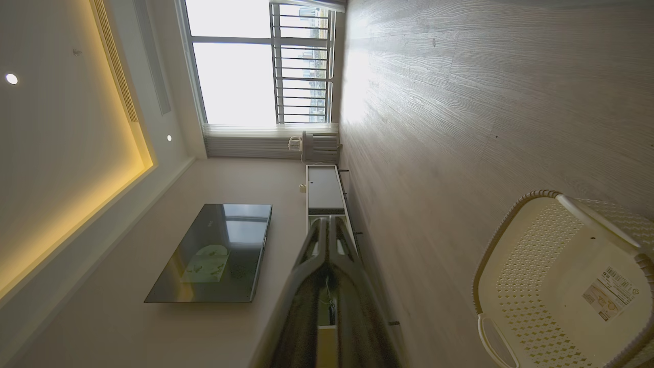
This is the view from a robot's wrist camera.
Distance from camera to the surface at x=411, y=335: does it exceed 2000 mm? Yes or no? no
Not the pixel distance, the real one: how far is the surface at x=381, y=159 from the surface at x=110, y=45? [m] My estimate is 3.084 m.
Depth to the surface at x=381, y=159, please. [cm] About 164.9 cm.
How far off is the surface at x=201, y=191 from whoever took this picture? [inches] About 113.6 in from the camera.
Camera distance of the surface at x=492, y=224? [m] About 0.661 m.
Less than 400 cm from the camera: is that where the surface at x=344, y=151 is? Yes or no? yes
